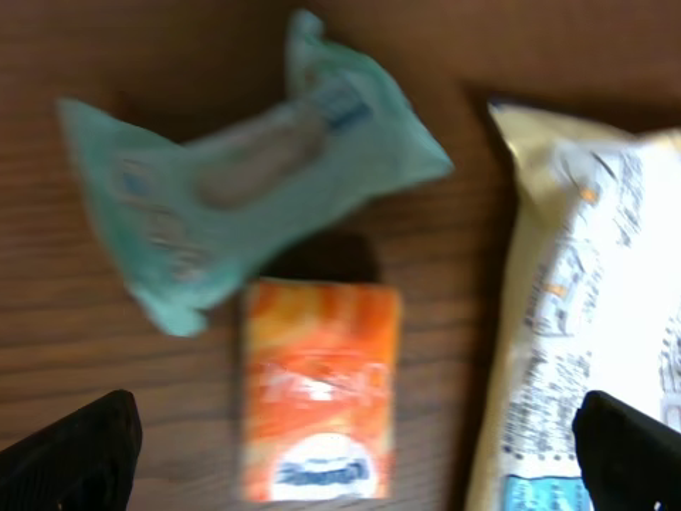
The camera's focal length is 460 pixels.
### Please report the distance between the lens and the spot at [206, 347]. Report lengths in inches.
around 6.9 in

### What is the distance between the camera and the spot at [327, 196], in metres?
around 0.152 m

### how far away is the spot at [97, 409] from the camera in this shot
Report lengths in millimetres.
around 84 mm

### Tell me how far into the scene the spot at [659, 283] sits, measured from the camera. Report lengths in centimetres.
around 15.5 cm

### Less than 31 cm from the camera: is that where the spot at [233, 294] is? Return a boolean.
true

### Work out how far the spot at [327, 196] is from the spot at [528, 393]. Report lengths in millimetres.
around 95 mm

